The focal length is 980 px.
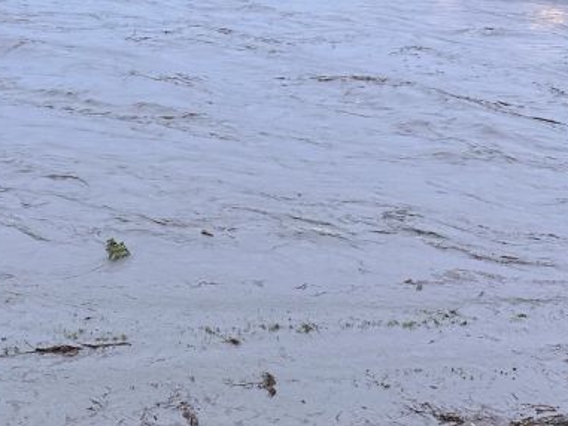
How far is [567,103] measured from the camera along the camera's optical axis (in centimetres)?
2859

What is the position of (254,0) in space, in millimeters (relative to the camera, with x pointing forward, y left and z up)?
(42244, 1329, 9074)

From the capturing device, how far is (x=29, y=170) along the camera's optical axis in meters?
16.6

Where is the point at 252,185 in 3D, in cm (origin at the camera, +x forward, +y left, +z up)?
(1738, 57, 49)

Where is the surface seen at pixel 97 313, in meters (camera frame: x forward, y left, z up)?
(11.79, 2.28, -1.24)

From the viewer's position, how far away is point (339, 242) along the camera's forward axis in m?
15.3

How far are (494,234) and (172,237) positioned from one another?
556 cm

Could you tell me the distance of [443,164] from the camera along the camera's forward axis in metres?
20.6

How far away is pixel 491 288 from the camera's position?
47.3 ft

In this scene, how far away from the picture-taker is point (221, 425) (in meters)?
9.83

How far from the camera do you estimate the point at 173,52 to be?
93.4 feet

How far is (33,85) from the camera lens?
2256cm

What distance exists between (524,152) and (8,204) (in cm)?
1218

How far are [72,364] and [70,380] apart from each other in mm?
355

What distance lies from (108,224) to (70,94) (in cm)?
828

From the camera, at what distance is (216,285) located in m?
13.1
